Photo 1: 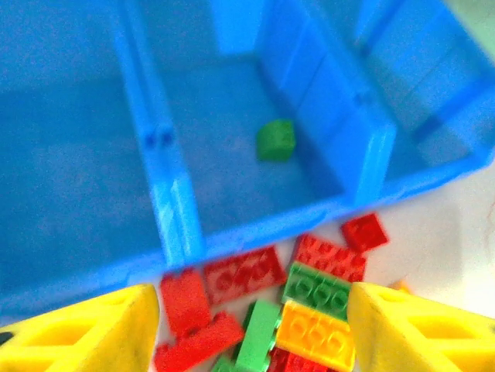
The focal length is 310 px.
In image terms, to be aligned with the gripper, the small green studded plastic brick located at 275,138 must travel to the left.
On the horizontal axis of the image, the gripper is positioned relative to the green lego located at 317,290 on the left.
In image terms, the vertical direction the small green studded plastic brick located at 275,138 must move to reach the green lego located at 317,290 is down.
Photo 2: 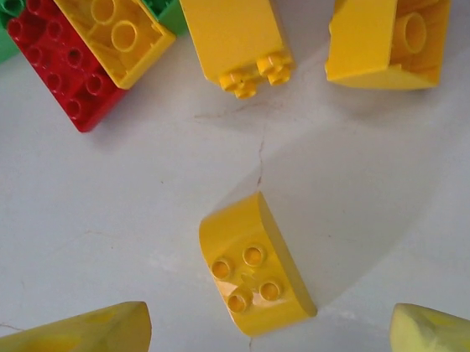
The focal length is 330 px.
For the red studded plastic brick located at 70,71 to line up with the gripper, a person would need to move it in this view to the right.
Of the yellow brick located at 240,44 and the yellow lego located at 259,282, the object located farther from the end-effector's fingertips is the yellow brick.
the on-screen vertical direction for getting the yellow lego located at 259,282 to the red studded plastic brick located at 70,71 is up
